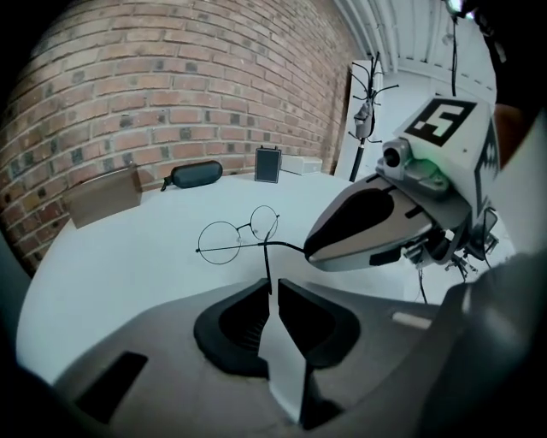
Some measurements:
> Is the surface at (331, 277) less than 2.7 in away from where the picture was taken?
no
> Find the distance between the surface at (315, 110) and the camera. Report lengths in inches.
28.7 in
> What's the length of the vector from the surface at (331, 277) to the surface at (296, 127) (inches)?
31.8 in
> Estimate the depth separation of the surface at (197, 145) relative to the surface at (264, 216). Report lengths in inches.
4.6 in
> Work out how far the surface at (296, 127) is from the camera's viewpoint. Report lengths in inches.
26.8 in
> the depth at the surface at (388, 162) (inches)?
3.7 in
